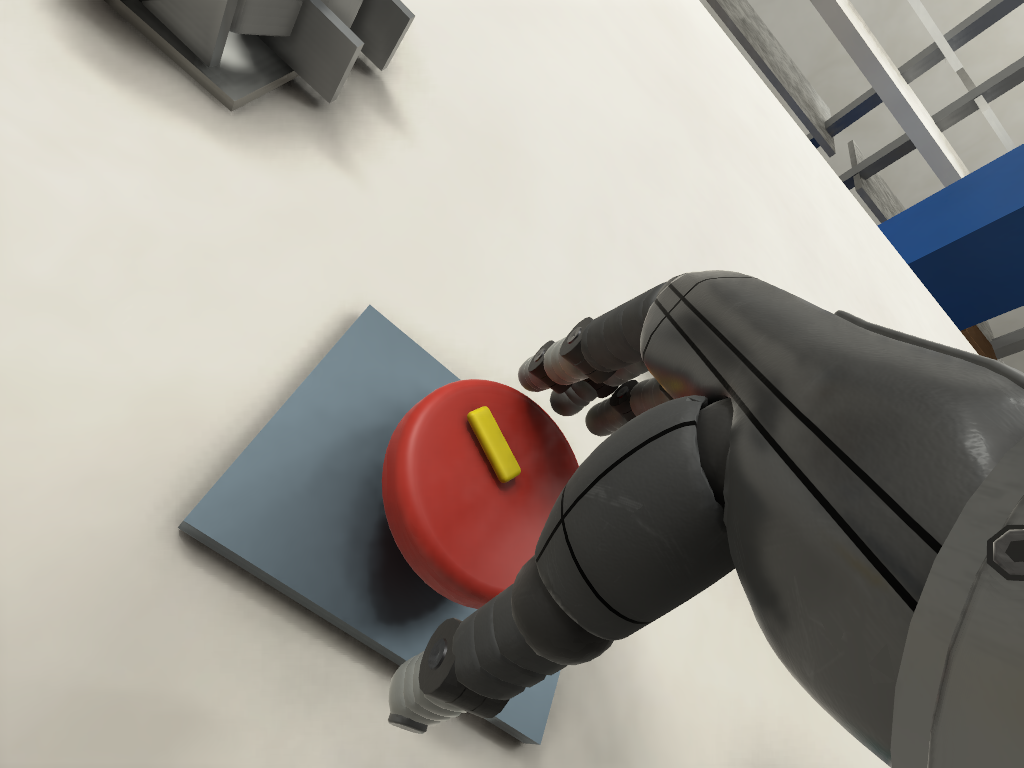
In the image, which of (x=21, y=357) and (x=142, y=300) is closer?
(x=21, y=357)

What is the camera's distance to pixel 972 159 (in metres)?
3.700

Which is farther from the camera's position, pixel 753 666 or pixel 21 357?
pixel 753 666

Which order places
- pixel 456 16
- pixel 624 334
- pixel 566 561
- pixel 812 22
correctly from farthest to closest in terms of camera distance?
1. pixel 812 22
2. pixel 456 16
3. pixel 624 334
4. pixel 566 561

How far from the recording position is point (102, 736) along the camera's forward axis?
0.117 m

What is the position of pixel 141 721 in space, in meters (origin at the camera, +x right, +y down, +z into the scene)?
(-0.081, 0.074, 0.122)

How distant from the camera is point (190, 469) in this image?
0.147m

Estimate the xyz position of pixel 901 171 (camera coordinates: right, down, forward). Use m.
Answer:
(2.705, -1.476, 3.882)

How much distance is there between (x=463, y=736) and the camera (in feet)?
0.533

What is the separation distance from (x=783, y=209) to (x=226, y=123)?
53.4 cm

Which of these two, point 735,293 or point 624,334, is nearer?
point 735,293

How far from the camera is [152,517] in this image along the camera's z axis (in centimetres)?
13.8

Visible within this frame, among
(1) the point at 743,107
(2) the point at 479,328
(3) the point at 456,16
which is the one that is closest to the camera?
(2) the point at 479,328

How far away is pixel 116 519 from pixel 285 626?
0.049 meters

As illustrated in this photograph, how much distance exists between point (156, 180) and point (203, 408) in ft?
0.251

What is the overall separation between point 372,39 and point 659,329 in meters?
0.221

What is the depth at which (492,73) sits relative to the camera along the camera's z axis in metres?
0.324

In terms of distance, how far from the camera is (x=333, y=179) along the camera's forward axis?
21.8 centimetres

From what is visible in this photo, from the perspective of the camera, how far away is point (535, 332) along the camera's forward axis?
255mm

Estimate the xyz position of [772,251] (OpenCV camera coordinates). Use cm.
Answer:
(23.1, -11.8, 49.6)

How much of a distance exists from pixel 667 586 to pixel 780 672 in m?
0.240

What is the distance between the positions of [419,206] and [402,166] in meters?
0.021

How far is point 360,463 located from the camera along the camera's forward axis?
6.63 inches
